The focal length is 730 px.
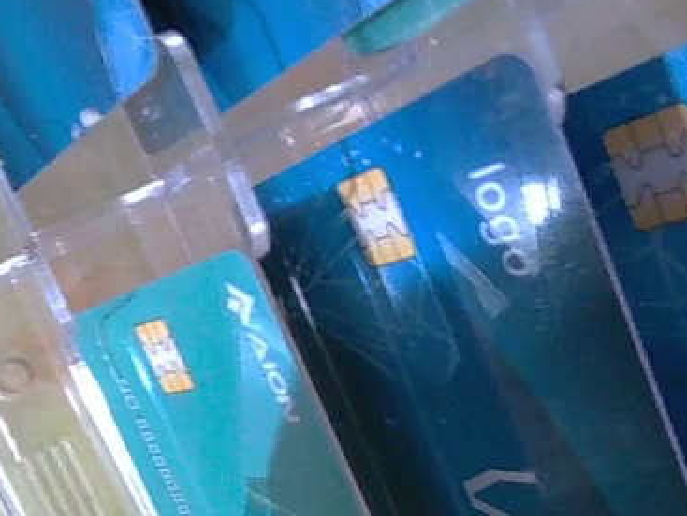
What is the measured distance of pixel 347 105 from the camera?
0.083 metres

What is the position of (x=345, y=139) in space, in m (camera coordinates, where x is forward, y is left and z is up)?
(0.085, 0.000, 0.013)

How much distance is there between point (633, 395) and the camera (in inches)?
2.91

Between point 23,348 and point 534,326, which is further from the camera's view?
point 23,348

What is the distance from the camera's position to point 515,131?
0.073 metres

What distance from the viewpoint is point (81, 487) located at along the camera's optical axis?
0.143 m

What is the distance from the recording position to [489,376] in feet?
0.273

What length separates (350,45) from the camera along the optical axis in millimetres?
80

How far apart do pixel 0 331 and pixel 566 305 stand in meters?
0.112

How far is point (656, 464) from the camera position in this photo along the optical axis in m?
0.075

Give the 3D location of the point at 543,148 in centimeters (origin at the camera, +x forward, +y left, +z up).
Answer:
(7.2, -1.9, 1.0)

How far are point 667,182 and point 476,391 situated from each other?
0.030 metres

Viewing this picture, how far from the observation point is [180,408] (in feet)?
0.336

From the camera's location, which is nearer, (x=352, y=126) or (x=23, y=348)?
(x=352, y=126)

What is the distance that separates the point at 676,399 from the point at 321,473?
4.2 centimetres

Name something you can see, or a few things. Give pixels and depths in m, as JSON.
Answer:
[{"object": "teal credit card", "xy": [244, 472], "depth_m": 0.099}]

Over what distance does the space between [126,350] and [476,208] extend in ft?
0.187
